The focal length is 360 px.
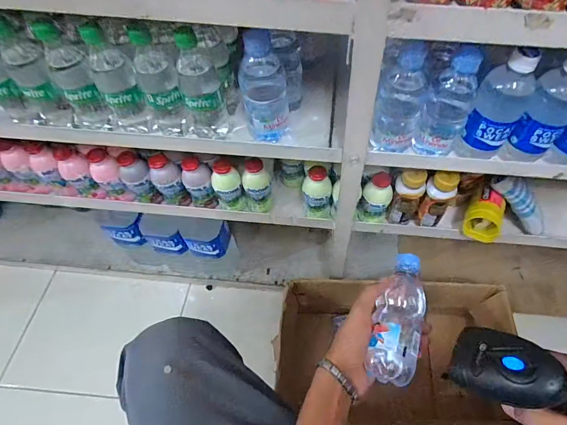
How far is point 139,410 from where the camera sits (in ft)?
1.34

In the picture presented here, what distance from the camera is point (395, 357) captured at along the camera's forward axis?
398 mm

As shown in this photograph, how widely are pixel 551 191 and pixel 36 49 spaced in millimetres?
908

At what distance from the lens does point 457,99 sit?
43.8 centimetres

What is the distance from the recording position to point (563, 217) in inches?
26.91

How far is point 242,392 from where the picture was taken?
1.352ft

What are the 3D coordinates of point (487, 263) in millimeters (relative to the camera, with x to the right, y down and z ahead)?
(603, 150, 1009)

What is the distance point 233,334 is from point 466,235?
2.800 feet

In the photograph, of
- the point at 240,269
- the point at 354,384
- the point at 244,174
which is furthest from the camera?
the point at 240,269

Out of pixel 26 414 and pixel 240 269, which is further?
pixel 26 414

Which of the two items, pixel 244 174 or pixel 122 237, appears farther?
pixel 122 237

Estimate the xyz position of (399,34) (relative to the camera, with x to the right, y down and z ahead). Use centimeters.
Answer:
(11.7, -17.9, 35.3)

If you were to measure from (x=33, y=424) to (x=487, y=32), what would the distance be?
62.67 inches

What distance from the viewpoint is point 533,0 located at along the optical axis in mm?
337

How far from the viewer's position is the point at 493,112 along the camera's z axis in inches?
17.22

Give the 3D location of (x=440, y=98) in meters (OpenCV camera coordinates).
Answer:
(0.201, -0.146, 0.442)

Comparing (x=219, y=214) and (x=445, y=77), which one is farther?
(x=219, y=214)

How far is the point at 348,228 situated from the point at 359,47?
37.4cm

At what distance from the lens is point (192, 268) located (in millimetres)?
1021

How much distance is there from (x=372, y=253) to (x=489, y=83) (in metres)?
0.73

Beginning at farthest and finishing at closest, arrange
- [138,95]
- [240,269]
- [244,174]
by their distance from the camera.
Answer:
[240,269]
[244,174]
[138,95]

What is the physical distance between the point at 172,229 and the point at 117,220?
0.460 ft

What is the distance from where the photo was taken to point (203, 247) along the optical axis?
87.9 centimetres
